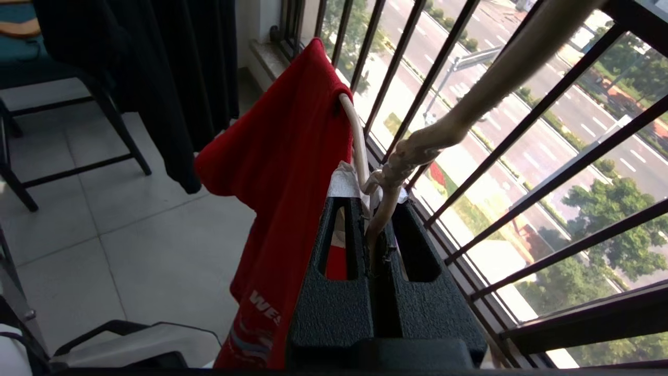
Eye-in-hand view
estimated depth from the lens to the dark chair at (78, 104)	58.3 in
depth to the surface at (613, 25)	21.8 in
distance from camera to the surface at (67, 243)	47.2 in
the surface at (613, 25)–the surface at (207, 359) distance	43.7 in
